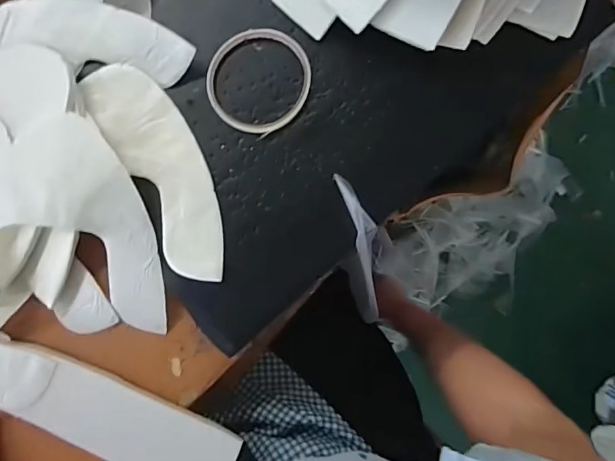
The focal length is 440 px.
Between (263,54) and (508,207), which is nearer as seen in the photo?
(263,54)

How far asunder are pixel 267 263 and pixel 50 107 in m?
0.212

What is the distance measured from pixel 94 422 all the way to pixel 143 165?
0.701 ft

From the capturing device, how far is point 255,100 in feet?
1.198

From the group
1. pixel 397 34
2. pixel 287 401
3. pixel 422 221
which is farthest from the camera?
pixel 422 221

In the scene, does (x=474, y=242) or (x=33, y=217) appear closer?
(x=33, y=217)

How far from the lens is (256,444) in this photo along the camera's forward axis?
40.4 cm

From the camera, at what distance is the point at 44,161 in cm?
34.0

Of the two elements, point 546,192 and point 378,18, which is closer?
point 378,18

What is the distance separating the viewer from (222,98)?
1.196 ft

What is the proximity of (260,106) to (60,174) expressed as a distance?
0.168 m

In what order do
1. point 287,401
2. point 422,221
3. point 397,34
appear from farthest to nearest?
1. point 422,221
2. point 287,401
3. point 397,34

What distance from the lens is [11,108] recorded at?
35.4 centimetres

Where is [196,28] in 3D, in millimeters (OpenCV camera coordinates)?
(-94, -171, 369)

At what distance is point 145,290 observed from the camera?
359mm

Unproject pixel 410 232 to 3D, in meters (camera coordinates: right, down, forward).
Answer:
(0.228, 0.005, 0.999)

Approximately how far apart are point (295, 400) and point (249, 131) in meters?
0.254

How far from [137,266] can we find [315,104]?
19.7 centimetres

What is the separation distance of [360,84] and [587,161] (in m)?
0.958

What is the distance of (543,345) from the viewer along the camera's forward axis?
1200 mm

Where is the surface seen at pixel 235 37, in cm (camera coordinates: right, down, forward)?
(-6.0, -16.1, 36.7)

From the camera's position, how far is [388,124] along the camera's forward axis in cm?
36.7

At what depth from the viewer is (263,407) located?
415mm
